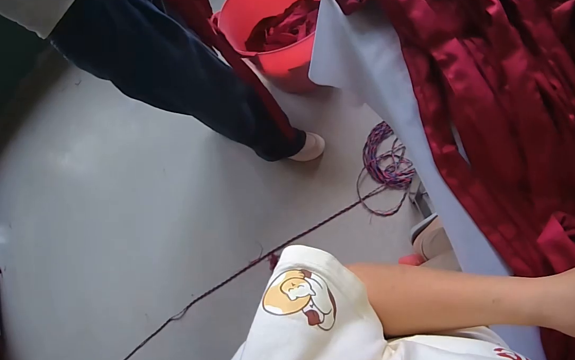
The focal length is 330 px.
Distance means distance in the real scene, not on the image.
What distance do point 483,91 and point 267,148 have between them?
88.2 cm

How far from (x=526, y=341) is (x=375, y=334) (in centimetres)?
23.2

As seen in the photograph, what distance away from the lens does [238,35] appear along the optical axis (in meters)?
1.172

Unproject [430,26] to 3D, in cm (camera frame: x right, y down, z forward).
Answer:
(15.6, -18.2, 32.1)

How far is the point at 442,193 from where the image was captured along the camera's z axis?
0.339 m

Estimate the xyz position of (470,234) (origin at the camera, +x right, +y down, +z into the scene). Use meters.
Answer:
(0.203, 0.061, 0.319)

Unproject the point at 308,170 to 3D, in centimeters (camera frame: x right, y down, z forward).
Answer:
(7.7, -3.6, 120.9)

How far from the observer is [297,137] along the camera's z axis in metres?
1.116

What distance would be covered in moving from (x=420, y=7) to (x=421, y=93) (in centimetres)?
11.1

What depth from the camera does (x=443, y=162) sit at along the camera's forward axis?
13.17 inches

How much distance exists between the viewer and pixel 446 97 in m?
0.340

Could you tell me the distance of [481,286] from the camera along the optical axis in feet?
0.724

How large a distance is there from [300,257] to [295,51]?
46.09 inches

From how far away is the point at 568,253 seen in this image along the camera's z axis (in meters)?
0.223

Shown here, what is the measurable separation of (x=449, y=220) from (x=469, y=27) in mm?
232

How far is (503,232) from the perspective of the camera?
0.987ft

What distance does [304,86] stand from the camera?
119.2 centimetres
